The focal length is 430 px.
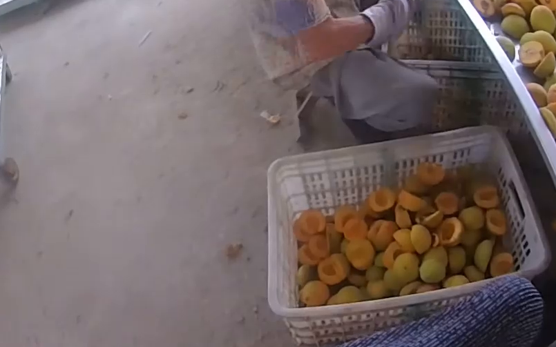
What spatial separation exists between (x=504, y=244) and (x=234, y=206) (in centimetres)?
72.5

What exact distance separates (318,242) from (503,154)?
0.468 meters

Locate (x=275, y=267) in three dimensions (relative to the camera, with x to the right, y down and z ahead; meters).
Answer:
(-0.002, 0.170, 0.758)

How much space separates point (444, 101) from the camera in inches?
42.54

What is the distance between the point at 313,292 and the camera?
938 mm

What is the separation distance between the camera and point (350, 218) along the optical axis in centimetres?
94.3

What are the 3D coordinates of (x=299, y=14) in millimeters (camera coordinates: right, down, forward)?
(47, -308, 786)

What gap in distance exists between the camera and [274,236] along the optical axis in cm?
80.7

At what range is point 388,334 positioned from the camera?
50.8 centimetres

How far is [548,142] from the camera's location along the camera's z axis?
1.873 ft

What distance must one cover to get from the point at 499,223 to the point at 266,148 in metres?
0.745

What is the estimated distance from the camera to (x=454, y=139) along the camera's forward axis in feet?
2.724

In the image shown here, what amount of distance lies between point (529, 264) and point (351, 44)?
1.889ft

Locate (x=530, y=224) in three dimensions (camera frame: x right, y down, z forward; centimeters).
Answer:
(47.9, 10.6, 69.5)

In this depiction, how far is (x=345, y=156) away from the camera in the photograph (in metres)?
0.904

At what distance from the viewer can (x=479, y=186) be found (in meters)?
0.919
